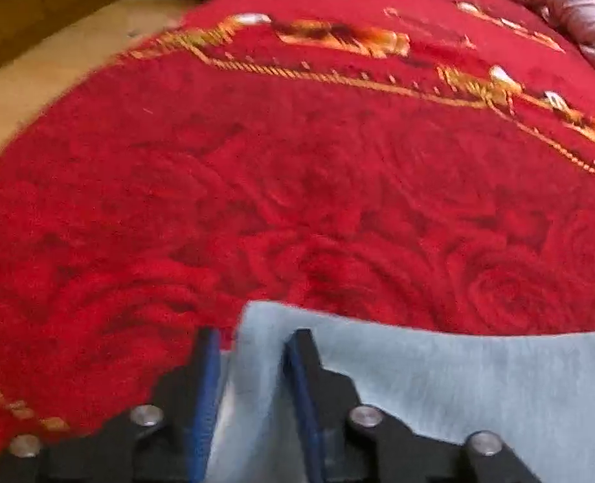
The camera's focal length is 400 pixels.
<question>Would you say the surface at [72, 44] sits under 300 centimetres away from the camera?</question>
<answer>yes</answer>
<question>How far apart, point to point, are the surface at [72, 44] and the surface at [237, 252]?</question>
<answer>My estimate is 178.8 centimetres.</answer>
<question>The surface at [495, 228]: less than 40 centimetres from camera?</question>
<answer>yes</answer>
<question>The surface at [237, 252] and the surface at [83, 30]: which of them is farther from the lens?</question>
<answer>The surface at [83, 30] is more distant.</answer>
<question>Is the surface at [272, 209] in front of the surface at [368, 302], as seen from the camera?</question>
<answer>no</answer>
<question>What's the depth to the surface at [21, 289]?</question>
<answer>Around 13.7 centimetres.</answer>
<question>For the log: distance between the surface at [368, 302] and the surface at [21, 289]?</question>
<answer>approx 14.5 centimetres</answer>
